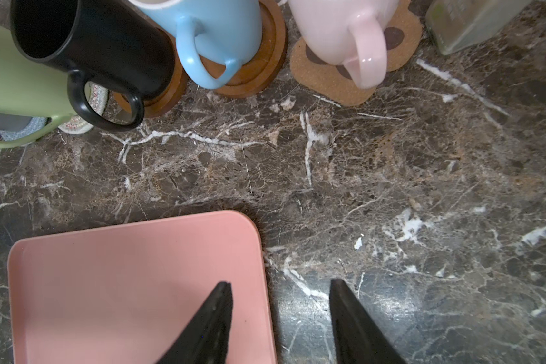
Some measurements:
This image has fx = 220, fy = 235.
* **remaining stroke from the jaw tips to the pink mug at (342, 10) (centimeters):** 7.8
* **axial distance tip to the paw-shaped coaster at (325, 78) (centimeters):** 16.4
* **the pink mug at (342, 10) left or right of hand:** right
* **offset from gripper axis to the paw-shaped coaster at (325, 78) (centimeters):** right by 4.6; up by 6.6
